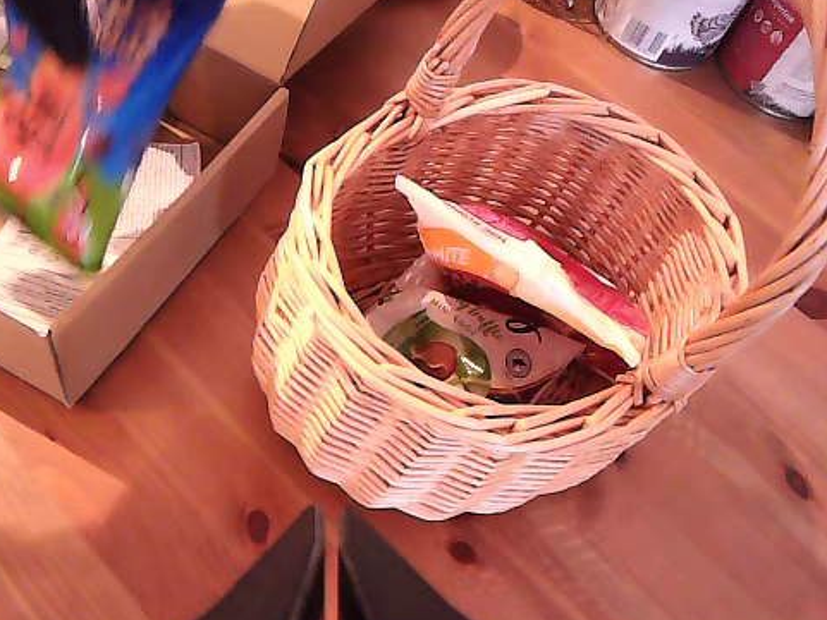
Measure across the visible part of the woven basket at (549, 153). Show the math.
Actual span ≈ 17.6 cm
Edge pixels: (416, 70), (731, 353)
Apparent span = √((731 − 416)² + (353 − 70)²) = 423 px
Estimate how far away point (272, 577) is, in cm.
10.3
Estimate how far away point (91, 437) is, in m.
0.39
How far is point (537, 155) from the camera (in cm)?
40.5
